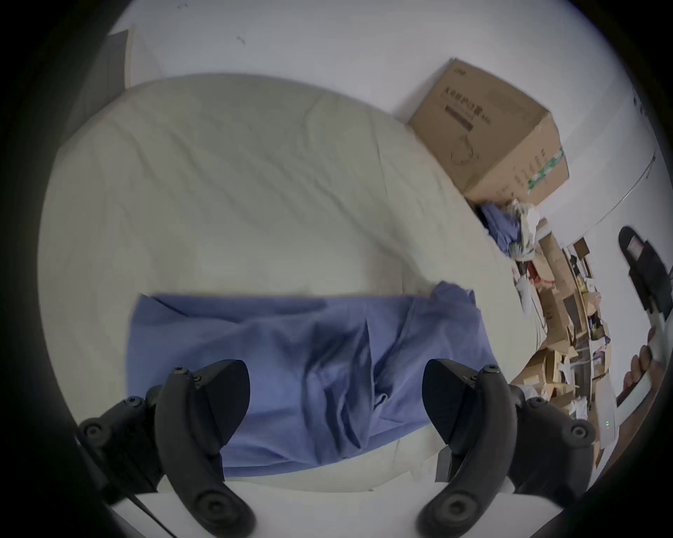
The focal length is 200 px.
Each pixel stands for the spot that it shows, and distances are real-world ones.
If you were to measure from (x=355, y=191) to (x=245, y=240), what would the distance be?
8.12 inches

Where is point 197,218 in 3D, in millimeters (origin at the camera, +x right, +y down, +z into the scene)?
(-167, -62, 195)

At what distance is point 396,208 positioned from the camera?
355mm

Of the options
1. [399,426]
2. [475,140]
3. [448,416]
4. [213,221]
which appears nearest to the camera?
[448,416]

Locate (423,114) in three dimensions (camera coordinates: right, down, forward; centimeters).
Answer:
(44.6, -80.5, 75.7)

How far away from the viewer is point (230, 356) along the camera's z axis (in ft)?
0.471

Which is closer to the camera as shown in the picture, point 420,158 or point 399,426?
point 399,426

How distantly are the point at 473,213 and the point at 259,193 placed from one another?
0.667 m

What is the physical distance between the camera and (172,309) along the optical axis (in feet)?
0.470

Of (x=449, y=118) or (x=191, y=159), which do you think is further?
(x=449, y=118)

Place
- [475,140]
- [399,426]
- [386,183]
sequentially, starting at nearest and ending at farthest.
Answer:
[399,426]
[386,183]
[475,140]

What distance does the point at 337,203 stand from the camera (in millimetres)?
294

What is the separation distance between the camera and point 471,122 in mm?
523

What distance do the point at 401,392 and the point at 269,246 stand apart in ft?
0.699

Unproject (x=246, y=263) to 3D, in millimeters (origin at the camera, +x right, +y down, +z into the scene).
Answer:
(-97, -7, 199)

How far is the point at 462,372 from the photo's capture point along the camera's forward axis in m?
0.069

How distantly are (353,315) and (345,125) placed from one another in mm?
519

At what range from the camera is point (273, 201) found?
0.249 m

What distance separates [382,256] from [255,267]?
0.175 metres

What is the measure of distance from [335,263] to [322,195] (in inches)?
4.55

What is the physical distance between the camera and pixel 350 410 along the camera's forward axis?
151 millimetres

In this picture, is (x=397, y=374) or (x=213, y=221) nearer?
(x=397, y=374)

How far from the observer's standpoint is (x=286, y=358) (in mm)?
162
